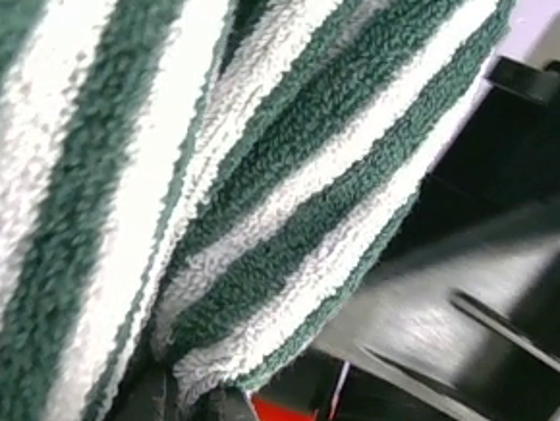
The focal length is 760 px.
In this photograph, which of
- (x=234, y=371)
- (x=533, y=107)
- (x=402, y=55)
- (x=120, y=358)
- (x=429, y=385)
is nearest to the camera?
(x=120, y=358)

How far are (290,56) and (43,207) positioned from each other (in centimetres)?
6.4

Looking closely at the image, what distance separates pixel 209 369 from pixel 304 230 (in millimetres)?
33

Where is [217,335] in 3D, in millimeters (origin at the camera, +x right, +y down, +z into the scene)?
(-11, 22, 132)

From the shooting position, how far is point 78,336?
99mm

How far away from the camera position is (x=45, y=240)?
0.09m

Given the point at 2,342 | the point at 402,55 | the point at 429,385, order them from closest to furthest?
the point at 2,342 → the point at 402,55 → the point at 429,385

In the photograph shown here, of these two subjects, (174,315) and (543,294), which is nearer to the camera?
(174,315)

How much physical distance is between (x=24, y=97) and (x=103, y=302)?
0.098 feet

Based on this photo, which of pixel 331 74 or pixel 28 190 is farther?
pixel 331 74

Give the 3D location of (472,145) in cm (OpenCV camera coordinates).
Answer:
(6.1, -2.0, 25.1)

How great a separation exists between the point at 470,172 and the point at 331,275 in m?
0.11

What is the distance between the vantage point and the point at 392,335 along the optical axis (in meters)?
0.17

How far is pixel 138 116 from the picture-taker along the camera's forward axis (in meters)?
0.10

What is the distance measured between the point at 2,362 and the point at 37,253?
14 mm

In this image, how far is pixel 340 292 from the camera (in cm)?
15.0

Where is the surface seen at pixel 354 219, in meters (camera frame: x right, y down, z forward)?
(0.015, 0.002, 0.154)

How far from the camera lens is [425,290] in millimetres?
168

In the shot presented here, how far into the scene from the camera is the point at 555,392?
0.622 ft

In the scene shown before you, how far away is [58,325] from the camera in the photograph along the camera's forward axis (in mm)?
96

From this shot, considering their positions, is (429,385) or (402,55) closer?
(402,55)

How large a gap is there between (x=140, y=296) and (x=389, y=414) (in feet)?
1.22

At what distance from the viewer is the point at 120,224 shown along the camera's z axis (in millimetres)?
102
